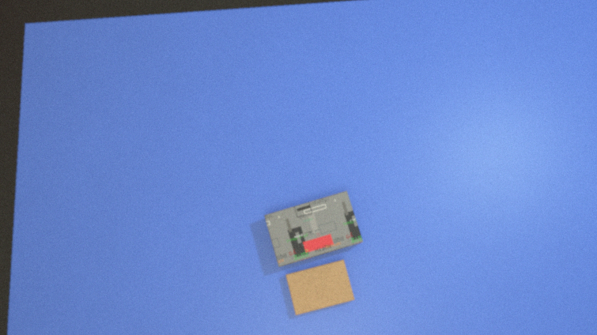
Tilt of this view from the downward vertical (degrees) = 11
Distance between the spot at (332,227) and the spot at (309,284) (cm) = 6
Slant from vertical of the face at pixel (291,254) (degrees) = 90
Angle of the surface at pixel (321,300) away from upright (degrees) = 90
